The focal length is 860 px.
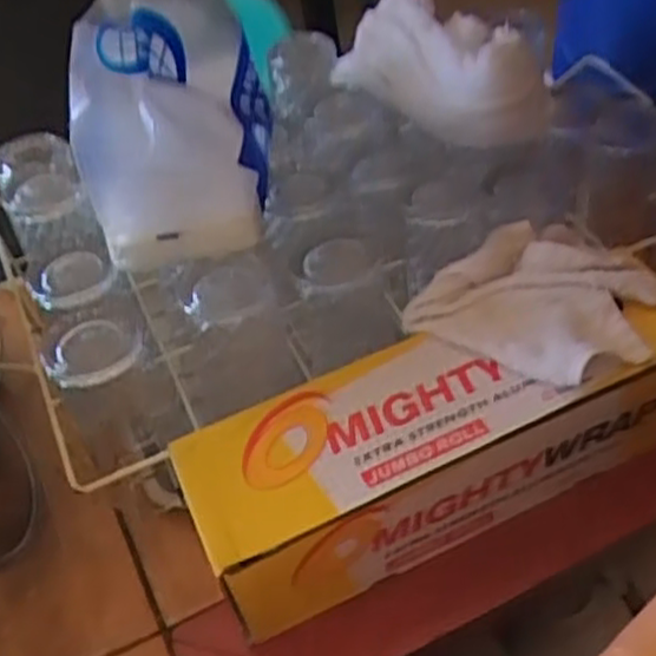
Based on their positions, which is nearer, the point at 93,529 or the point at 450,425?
the point at 450,425

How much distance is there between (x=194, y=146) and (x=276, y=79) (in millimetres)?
242

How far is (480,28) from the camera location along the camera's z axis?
2.146 ft

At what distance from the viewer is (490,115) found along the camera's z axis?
585 mm

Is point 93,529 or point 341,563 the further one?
point 93,529

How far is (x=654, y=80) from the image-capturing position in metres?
0.75

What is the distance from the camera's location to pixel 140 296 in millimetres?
686

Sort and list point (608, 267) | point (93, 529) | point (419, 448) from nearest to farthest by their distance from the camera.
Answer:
point (419, 448), point (608, 267), point (93, 529)

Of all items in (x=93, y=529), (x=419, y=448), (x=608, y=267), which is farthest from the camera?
(x=93, y=529)

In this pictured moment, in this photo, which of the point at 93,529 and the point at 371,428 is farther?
the point at 93,529

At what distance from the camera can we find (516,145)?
25.36 inches

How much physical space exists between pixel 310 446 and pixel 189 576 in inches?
5.60

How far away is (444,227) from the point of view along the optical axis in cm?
59.2

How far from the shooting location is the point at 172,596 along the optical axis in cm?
59.8

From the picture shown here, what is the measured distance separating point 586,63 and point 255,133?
1.196 feet

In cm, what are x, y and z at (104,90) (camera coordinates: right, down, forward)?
(-13.4, -14.3, 54.5)

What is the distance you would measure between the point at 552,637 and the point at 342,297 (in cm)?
71.7

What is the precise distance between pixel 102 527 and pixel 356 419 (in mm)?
228

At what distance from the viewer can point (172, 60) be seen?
620 mm

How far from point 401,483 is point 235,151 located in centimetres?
23.1

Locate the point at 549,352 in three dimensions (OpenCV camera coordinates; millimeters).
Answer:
(143, 16, 551)

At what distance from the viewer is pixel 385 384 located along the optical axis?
0.57m

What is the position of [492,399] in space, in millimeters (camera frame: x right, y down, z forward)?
(106, 46, 549)
